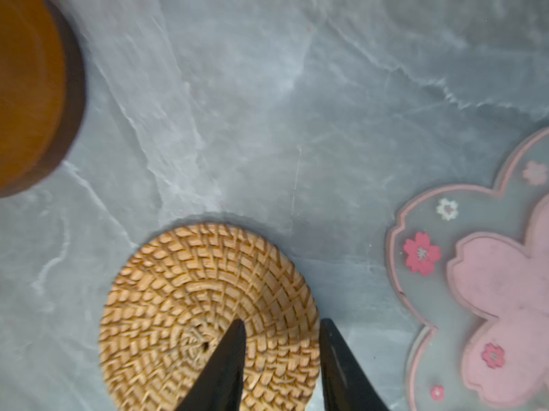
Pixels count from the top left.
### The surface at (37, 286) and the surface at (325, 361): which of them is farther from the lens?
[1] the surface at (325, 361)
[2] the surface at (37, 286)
2

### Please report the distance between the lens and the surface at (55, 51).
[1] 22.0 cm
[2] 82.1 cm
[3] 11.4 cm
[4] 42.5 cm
3

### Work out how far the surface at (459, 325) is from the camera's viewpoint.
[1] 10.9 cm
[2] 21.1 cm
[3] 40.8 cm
1

